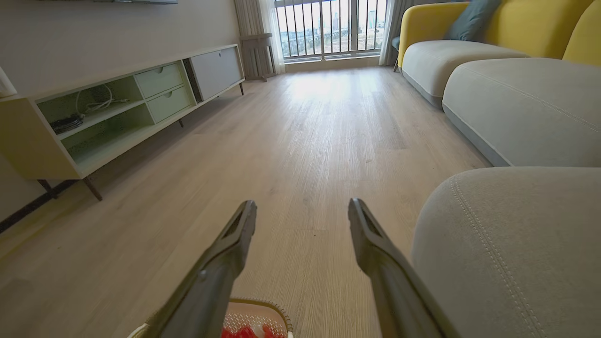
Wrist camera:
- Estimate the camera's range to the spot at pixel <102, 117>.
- Roughly 1144 mm
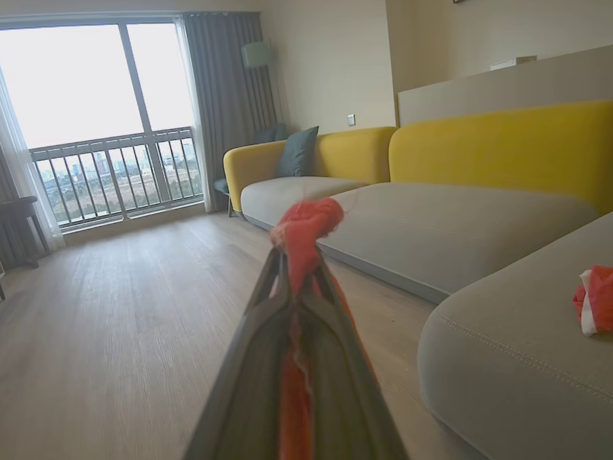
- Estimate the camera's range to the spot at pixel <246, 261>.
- Roughly 2144 mm
